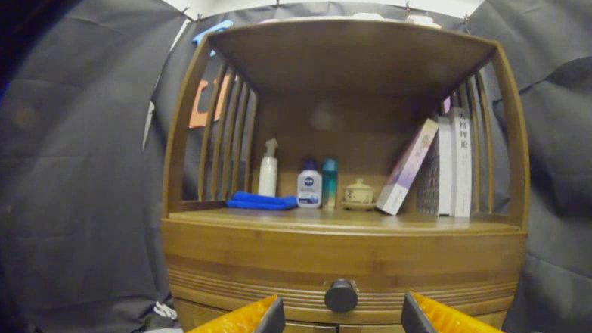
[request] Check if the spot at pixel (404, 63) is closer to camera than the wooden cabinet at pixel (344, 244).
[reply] nope
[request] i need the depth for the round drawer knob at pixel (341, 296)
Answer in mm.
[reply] Depth: 217 mm.
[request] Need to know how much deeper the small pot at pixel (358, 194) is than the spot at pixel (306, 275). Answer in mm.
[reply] It's 272 mm deeper.
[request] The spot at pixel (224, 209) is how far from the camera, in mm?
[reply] About 480 mm from the camera.
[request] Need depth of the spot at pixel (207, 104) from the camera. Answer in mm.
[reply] The depth is 1075 mm.
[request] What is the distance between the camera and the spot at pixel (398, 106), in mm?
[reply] Looks like 633 mm.
